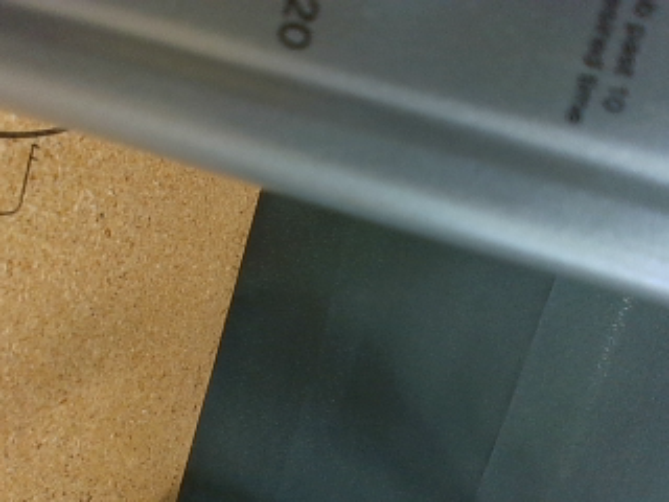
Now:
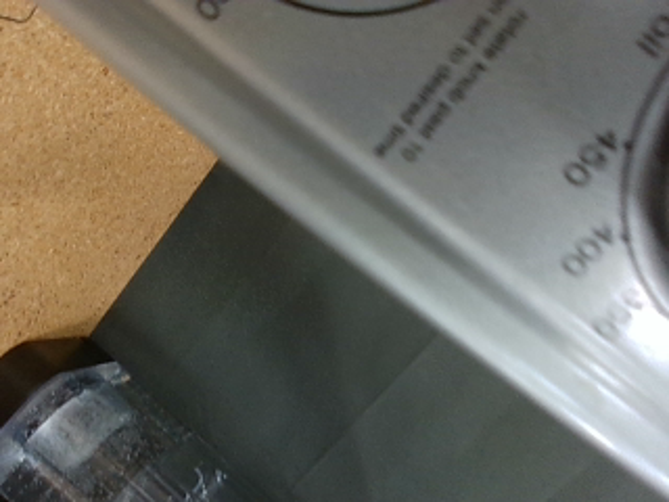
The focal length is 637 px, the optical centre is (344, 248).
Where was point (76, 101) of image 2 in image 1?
[89, 273]
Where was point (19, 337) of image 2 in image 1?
out of view
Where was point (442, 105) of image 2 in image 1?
[631, 27]
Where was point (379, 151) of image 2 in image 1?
[573, 115]
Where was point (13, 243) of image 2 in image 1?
[74, 443]
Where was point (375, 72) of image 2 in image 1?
[530, 21]
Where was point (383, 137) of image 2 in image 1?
[572, 96]
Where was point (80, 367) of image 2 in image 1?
out of view
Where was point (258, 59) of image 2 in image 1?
[376, 69]
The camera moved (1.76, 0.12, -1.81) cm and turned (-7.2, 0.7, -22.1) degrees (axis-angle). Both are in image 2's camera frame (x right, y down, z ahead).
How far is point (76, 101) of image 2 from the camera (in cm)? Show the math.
Same point in image 1: (89, 273)
Lens distortion: small
Without the rotation = (89, 273) rotated by (7.2, -0.7, 22.1) degrees = (102, 93)
Disparity in x = 102 - 76 = 26 px
Pixels from centre = 102 - 344 = -242 px
Depth = (focal length · move right - pixels from centre · move ahead) / disparity = (637 · 1.76 - (-242) · (-1.81)) / 26 = (1121.12 - 438.02) / 26 = 683.1 / 26 = 26.3 cm
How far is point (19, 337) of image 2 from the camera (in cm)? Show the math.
Same point in image 1: out of view, so can't triangulate
Estimated depth ≈ 38.9 cm
